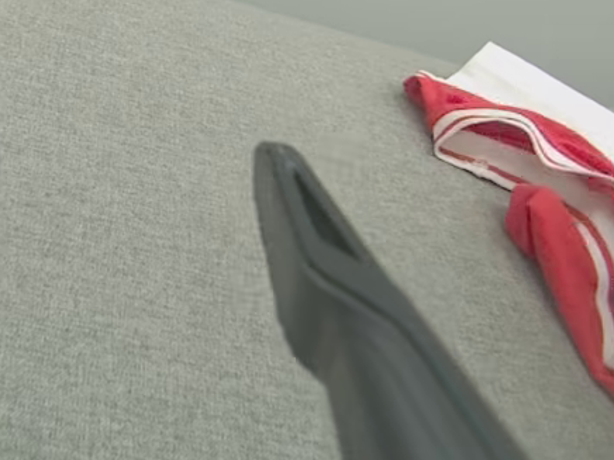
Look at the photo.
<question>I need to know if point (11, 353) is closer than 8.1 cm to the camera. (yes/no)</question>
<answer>No</answer>
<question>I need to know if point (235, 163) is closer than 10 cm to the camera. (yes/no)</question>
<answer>No</answer>
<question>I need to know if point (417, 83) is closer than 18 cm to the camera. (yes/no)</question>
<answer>No</answer>
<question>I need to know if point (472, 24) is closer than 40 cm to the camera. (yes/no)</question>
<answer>No</answer>
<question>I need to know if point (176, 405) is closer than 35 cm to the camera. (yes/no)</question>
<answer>Yes</answer>
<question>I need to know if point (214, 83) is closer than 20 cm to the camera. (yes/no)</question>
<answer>No</answer>
